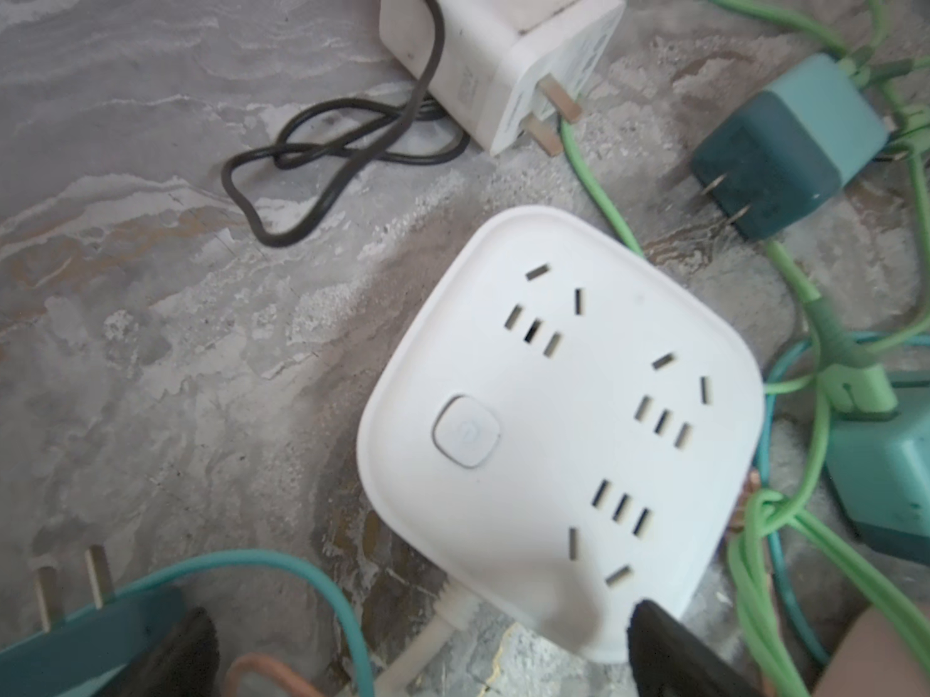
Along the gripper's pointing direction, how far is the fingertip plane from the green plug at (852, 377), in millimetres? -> about 55 mm
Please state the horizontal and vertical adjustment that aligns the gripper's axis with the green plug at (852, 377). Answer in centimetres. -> right by 13.6 cm / up by 3.1 cm
